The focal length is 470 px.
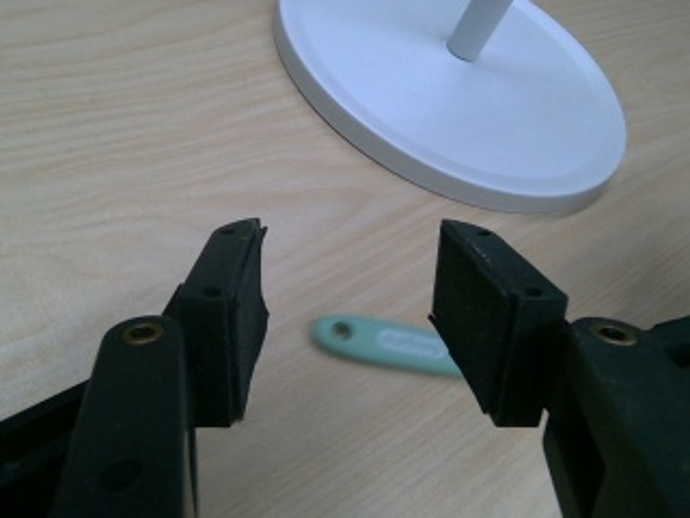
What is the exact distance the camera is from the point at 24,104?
0.166 m

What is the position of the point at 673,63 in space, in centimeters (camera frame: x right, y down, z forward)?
(26.2, -15.6, 38.6)

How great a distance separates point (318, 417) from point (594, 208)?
0.188 meters

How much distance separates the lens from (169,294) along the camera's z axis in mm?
147

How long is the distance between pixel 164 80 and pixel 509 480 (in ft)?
0.662

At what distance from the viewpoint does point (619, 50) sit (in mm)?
365

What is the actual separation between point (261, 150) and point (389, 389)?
4.25 inches

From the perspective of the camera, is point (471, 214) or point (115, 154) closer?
point (115, 154)

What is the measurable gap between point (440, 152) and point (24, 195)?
16.5cm

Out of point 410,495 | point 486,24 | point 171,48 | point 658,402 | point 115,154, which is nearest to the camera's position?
point 658,402

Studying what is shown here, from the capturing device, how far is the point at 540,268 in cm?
21.0

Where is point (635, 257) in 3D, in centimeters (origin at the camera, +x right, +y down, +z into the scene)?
(14.2, -0.1, 23.8)

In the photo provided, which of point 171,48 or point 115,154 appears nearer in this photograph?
point 115,154

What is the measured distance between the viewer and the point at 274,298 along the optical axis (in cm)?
15.9

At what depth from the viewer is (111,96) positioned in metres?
0.182

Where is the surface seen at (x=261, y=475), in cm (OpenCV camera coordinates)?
(-2.3, 6.0, 12.9)

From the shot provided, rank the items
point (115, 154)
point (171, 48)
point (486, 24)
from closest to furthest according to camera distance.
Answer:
point (115, 154), point (171, 48), point (486, 24)

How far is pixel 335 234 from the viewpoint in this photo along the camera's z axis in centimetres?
18.2

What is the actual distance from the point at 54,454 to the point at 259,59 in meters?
0.203

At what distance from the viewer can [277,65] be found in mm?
225

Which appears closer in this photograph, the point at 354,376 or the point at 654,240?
the point at 354,376

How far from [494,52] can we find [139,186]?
0.218 m

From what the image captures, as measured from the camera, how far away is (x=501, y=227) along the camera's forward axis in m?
0.216
